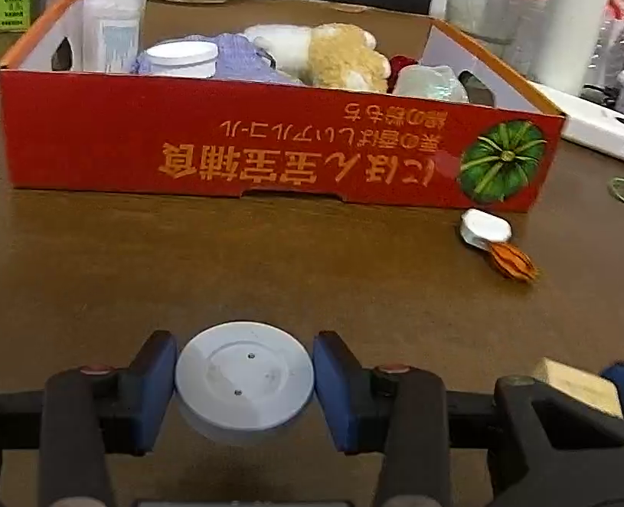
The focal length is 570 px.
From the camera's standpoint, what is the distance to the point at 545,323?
27.8cm

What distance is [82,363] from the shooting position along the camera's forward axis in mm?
209

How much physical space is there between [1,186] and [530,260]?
0.30 metres

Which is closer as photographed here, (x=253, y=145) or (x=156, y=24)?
(x=253, y=145)

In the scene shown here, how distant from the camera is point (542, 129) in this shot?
326mm

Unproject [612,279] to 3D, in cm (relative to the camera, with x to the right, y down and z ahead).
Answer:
(18.8, 1.9, 32.2)

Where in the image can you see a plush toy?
(344,56)

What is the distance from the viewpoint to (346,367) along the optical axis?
115mm

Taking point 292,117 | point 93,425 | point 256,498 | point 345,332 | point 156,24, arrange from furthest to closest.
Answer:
point 156,24
point 292,117
point 345,332
point 256,498
point 93,425

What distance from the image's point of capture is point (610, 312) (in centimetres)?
29.3

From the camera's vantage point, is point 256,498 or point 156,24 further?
point 156,24

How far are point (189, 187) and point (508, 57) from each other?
0.42 m

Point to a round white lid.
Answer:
(245, 389)

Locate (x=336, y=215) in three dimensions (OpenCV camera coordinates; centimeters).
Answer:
(1.4, -2.1, 32.5)

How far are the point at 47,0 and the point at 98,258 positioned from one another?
0.41 meters

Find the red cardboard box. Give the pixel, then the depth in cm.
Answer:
[276, 159], 30.8 cm

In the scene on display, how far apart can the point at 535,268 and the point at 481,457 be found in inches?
5.37

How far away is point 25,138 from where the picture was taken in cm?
27.1

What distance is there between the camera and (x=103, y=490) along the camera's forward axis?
6.5 centimetres

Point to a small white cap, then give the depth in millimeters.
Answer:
(482, 226), 319 millimeters

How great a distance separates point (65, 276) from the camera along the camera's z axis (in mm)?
246
